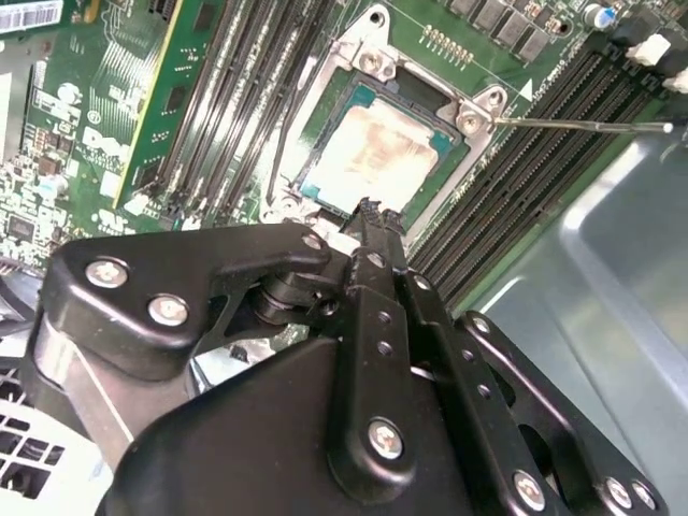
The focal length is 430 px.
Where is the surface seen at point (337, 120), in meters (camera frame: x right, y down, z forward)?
(-0.002, -0.054, 0.169)

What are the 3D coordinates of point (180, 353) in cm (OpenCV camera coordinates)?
(-2.5, 1.5, 6.6)

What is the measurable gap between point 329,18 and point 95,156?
115 mm

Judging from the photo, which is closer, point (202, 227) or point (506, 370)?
point (506, 370)

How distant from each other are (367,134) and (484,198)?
6.4 cm

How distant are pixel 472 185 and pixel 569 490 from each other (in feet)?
0.43

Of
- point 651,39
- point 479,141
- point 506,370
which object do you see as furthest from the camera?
point 479,141

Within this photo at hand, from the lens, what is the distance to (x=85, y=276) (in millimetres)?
66

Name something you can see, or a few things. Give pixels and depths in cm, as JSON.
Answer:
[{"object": "cpu", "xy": [371, 151], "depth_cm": 17.4}]

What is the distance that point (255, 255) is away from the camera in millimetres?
96

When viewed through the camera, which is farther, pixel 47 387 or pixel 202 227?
pixel 202 227

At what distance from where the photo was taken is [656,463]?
0.12 metres

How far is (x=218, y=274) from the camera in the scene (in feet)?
0.28

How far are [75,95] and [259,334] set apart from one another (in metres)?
0.13

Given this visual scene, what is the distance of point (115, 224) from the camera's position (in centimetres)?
20.3

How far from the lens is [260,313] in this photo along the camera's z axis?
0.356 feet

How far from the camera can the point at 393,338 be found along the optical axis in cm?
8.7

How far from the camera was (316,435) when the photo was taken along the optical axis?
2.54 inches
